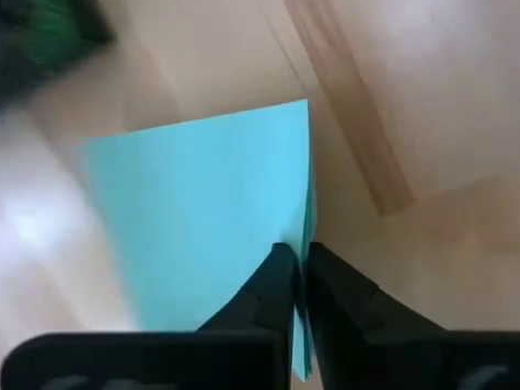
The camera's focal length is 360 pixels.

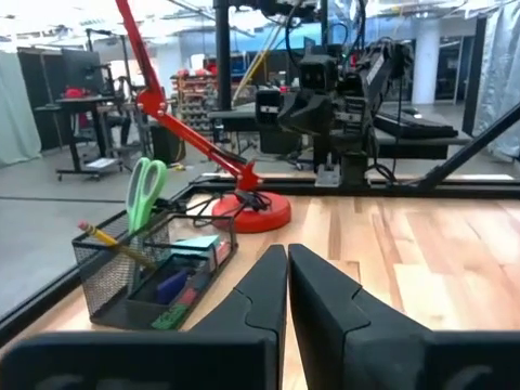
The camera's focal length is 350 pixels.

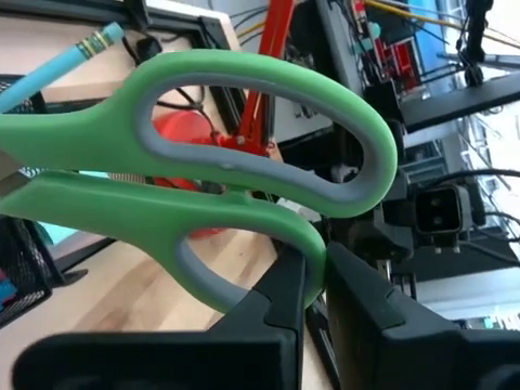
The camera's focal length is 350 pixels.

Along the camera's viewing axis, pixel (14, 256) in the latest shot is 0.218 metres out.
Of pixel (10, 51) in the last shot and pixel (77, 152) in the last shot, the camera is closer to pixel (77, 152) in the last shot.
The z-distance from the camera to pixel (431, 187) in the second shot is 0.575 metres.
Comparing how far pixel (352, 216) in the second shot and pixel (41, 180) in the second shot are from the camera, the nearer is pixel (352, 216) in the second shot.
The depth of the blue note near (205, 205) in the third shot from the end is 0.124 metres.
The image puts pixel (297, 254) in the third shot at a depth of 0.095 metres.
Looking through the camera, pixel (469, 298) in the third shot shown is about 3.723 metres away.
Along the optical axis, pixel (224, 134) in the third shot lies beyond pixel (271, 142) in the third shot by 0.125 metres.
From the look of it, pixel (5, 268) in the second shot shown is 1.948 metres from the camera.
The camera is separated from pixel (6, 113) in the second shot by 3.894 metres.
